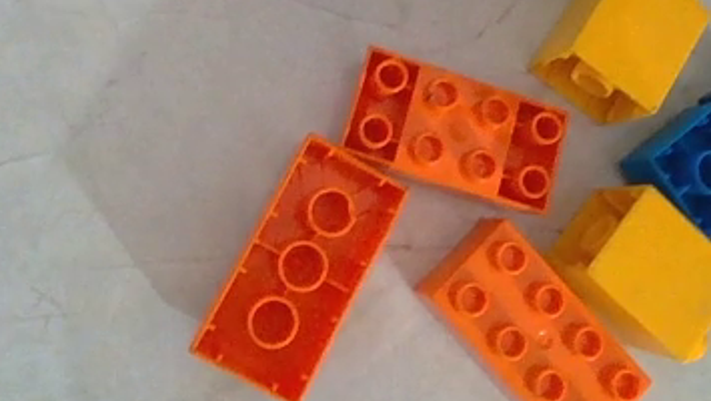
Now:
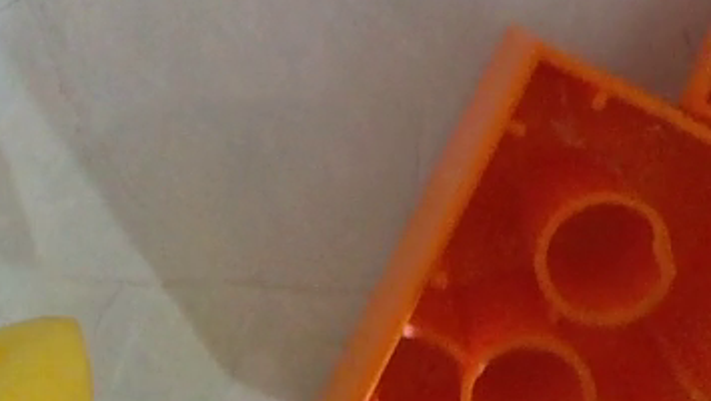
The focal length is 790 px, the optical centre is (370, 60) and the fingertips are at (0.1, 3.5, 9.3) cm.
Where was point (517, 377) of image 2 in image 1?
[298, 258]
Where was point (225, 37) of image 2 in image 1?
[163, 152]
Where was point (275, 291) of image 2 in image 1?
[187, 263]
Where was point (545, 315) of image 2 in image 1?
[309, 234]
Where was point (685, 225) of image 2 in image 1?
[358, 200]
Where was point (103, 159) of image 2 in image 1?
[110, 210]
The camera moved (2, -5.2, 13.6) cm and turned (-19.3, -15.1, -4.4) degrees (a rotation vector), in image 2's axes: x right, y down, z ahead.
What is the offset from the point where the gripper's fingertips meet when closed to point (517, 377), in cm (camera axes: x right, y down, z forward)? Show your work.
Same point in image 1: (298, 258)
Lens distortion: small
Corrected for the turn = (298, 258) rotated by (19.3, 15.1, 4.4) degrees = (504, -11)
Parallax in y = -11 - 377 = -388 px
Pixels from centre = -11 - 60 = -71 px
Depth = (focal length · move down - pixels from centre · move ahead) / parallax = (790 · (-5.2) - (-71) · 13.6) / (-388) = (-4108 - (-965.6)) / (-388) = -3142.4 / (-388) = 8.1 cm
Right of the camera = (x - centre x) · depth / focal length = (517 - 370) · 8.1 / 790 = 1.5 cm
Down from the camera = (y - centre y) · depth / focal length = (377 - 60) · 8.1 / 790 = 3.3 cm
Offset = (right, down, depth) - fingertips = (1.5, 3.3, 8.1) - (0.1, 3.5, 9.3) = (1.4, -0.2, -1.2) cm
Between the fingers? yes
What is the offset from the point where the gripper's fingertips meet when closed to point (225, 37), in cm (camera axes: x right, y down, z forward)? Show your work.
Same point in image 1: (163, 152)
Lens distortion: small
Corrected for the turn = (163, 152) rotated by (19.3, 15.1, 4.4) degrees = (379, -125)
Parallax in y = -125 - 37 = -162 px
Pixels from centre = -125 - 60 = -185 px
Depth = (focal length · move down - pixels from centre · move ahead) / parallax = (790 · (-5.2) - (-185) · 13.6) / (-162) = (-4108 - (-2516)) / (-162) = -1592 / (-162) = 9.8 cm
Right of the camera = (x - centre x) · depth / focal length = (225 - 370) · 9.8 / 790 = -1.8 cm
Down from the camera = (y - centre y) · depth / focal length = (37 - 60) · 9.8 / 790 = -0.3 cm
Offset = (right, down, depth) - fingertips = (-1.8, -0.3, 9.8) - (0.1, 3.5, 9.3) = (-1.9, -3.8, 0.5) cm
Between the fingers? no
